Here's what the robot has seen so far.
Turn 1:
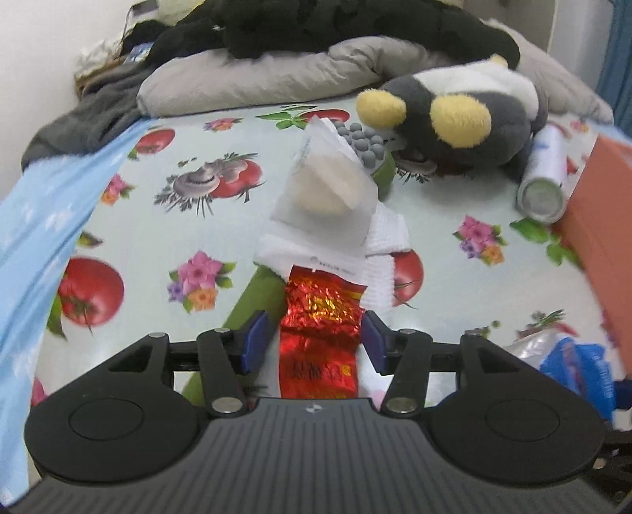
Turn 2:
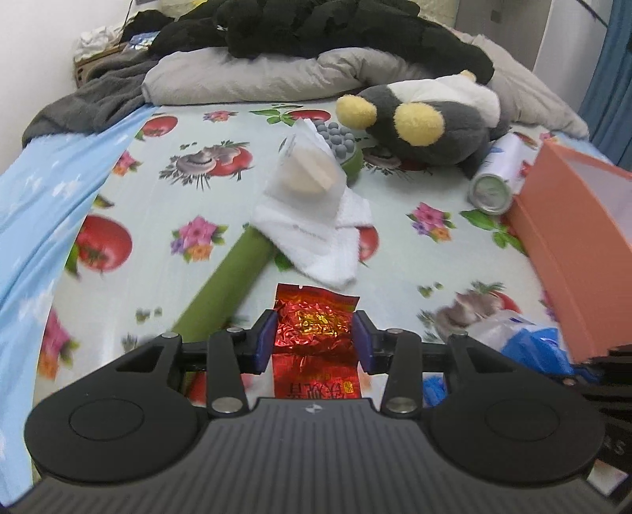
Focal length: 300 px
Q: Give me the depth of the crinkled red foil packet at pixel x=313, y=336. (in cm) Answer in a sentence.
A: It's 15.0 cm away.
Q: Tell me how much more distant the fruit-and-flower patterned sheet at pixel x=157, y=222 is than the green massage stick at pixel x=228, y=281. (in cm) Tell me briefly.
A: Looks like 6.4 cm.
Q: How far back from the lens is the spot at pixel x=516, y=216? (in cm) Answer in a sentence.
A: I'd say 31.8 cm.
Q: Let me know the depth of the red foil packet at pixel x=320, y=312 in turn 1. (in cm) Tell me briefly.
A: About 16.1 cm.
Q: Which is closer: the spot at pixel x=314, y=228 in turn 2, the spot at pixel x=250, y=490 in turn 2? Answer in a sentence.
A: The spot at pixel x=250, y=490 in turn 2 is closer to the camera.
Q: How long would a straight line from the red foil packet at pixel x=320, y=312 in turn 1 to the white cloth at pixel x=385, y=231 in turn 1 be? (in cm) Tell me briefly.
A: Roughly 10.4 cm.
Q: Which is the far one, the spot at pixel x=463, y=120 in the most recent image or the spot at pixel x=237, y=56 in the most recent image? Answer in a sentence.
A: It's the spot at pixel x=237, y=56 in the most recent image.
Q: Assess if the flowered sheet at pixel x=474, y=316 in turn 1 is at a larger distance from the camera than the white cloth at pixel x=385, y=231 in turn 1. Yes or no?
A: no
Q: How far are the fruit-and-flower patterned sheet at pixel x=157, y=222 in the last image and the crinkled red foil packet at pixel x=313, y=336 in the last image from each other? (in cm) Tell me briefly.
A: 23.3 cm or so.
